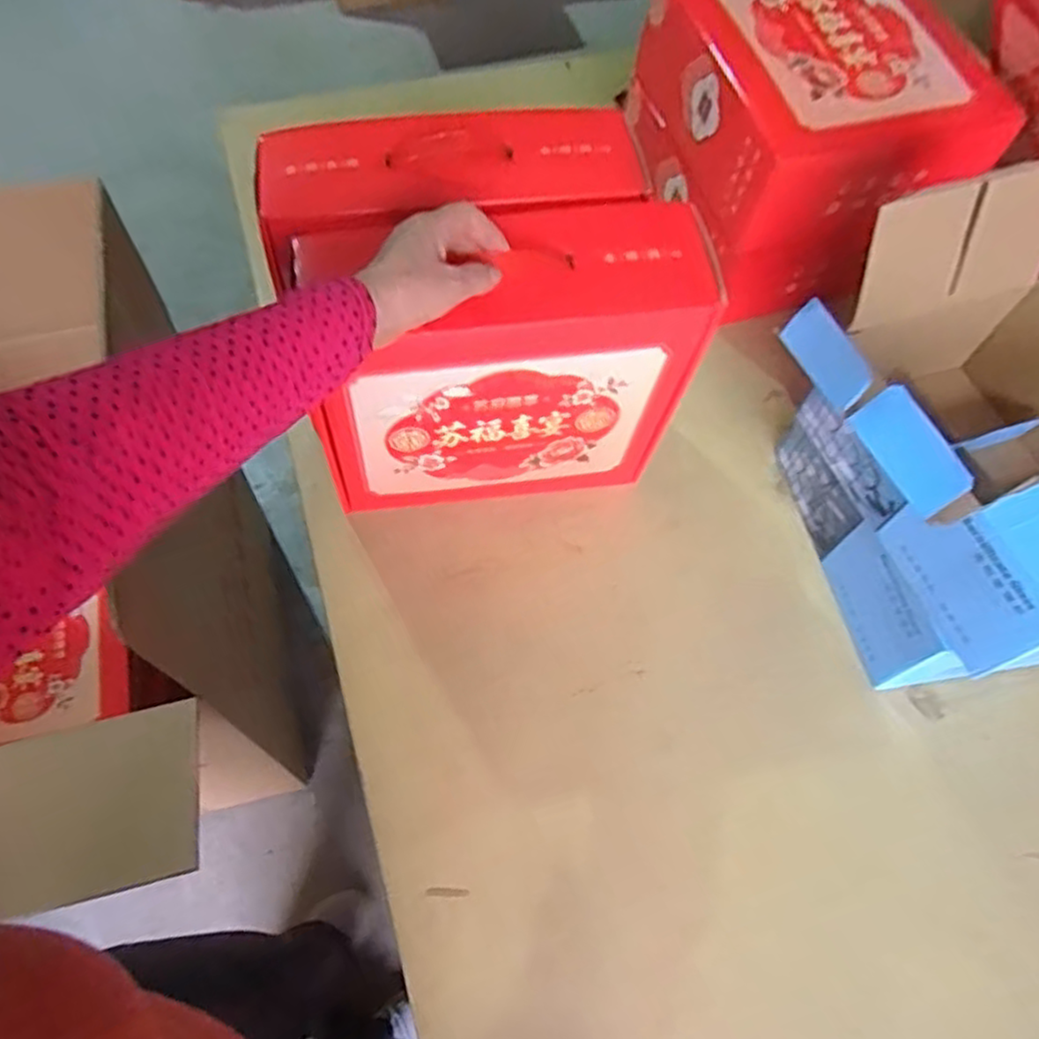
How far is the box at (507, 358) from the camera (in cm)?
67.2
